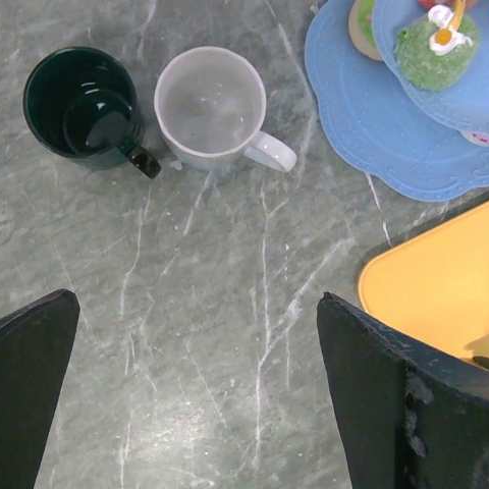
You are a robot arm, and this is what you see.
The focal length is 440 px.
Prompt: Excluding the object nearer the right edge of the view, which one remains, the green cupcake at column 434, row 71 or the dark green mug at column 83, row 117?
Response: The dark green mug

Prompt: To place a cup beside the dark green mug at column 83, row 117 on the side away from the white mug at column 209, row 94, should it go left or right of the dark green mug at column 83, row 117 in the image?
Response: Left

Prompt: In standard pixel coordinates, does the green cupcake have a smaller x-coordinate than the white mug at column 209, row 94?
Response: No

